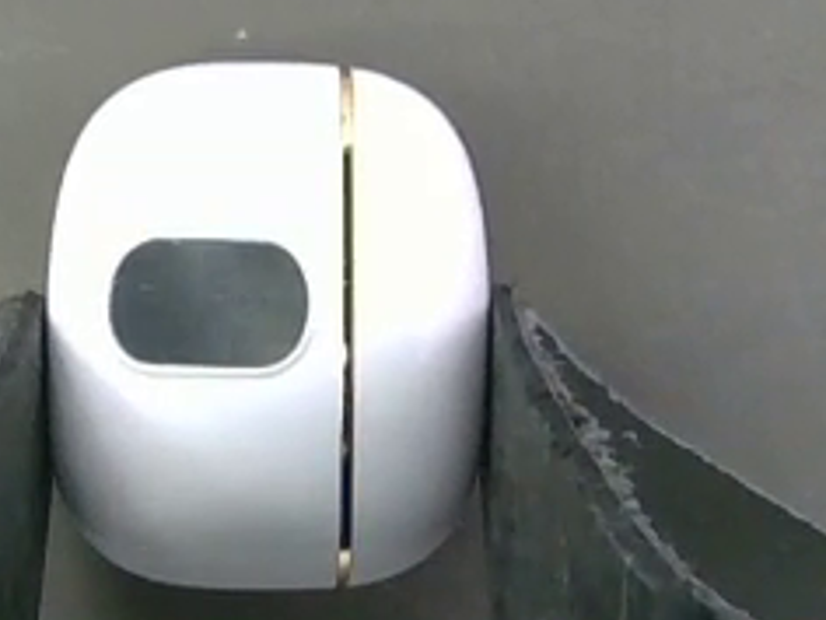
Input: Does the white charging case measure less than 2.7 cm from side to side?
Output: Nope
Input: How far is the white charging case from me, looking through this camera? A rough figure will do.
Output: 13 cm
